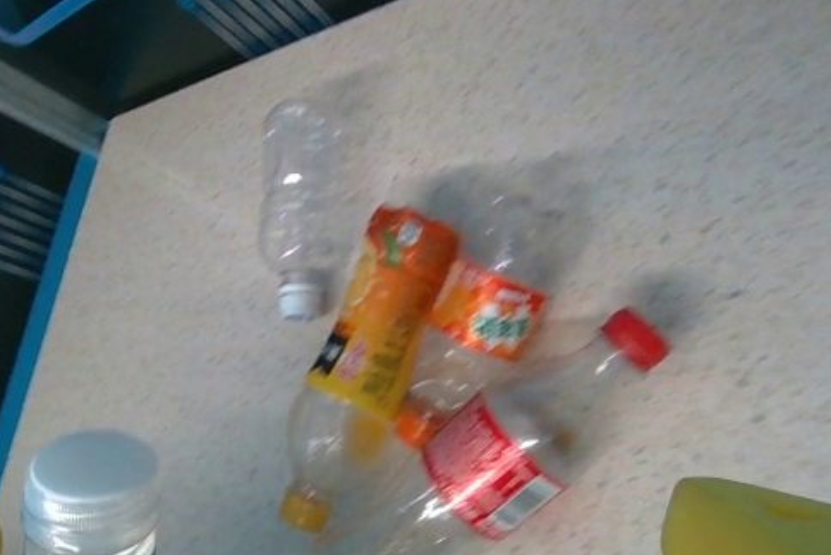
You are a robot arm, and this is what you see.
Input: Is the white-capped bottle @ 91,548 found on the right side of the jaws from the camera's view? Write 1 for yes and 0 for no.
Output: 0
